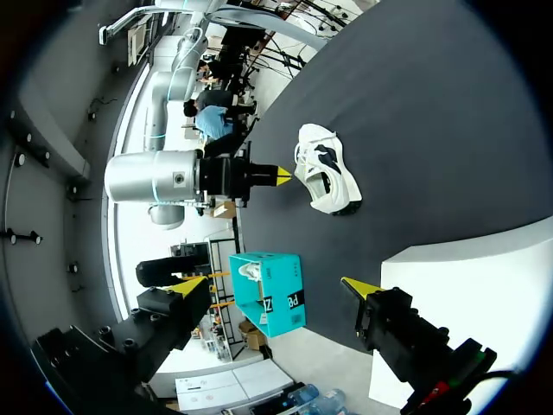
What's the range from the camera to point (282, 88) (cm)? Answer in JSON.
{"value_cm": 204.0}
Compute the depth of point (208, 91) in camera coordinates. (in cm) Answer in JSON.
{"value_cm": 239.3}
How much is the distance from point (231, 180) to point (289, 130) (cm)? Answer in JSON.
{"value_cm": 44.6}
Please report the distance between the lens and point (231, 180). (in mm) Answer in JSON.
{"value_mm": 310}
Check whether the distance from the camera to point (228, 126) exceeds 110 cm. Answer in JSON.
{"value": true}
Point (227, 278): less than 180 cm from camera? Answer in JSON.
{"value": false}
